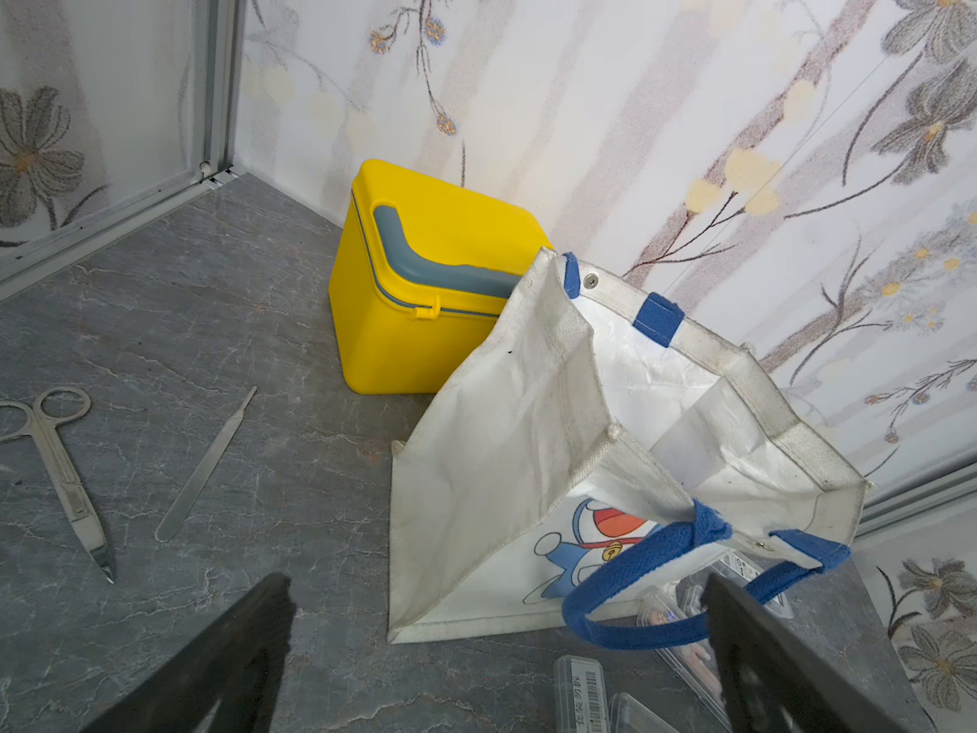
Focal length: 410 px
Question: Is the blue handle at (x=684, y=536) left or right of the robot hand?
Answer: Right

Question: Is the yellow plastic box at (x=436, y=253) left or right of the robot hand?
Answer: Left

Question: Is the canvas bag at (x=607, y=454) left or right of the robot hand?
Answer: Right

Question: Along the gripper's pointing direction, would the yellow plastic box at (x=436, y=253) lie beyond a 20 centimeters advance? Return a boolean.
Answer: True

Question: How far ahead along the tool axis is the canvas bag at (x=607, y=454) from the TCP?
Answer: 8 centimeters

Question: How far away along the pointing direction is the blue handle at (x=684, y=536) from the gripper fingertips?
Answer: 8 centimeters

Question: Determine, in the wrist camera frame, whether the TCP must shift up or down to point straight at the yellow plastic box at (x=436, y=253).
Answer: Up

